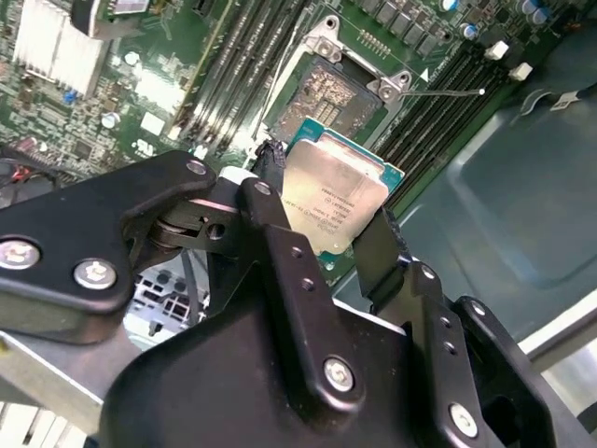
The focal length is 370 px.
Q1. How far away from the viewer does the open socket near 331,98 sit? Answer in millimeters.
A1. 237 mm

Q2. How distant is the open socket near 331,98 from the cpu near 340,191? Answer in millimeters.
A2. 111 mm

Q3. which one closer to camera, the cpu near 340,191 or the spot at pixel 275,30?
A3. the cpu near 340,191

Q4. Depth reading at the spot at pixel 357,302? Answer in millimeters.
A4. 279 mm

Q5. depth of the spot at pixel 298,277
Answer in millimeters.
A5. 81 mm

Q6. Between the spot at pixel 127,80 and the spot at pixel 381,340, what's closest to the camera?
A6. the spot at pixel 381,340

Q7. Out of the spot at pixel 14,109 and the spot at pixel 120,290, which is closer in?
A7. the spot at pixel 120,290

